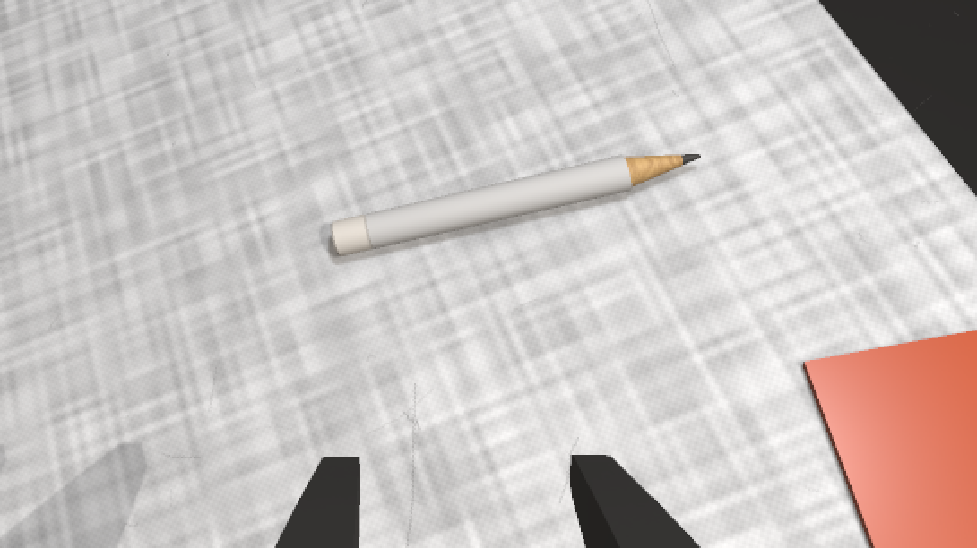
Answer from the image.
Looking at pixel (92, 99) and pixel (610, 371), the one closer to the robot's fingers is pixel (610, 371).
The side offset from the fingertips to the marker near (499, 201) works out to 0.03 meters to the right.
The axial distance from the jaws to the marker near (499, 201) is 0.25 meters.
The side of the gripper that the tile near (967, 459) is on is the right.
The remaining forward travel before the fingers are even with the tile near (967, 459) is 0.17 meters.
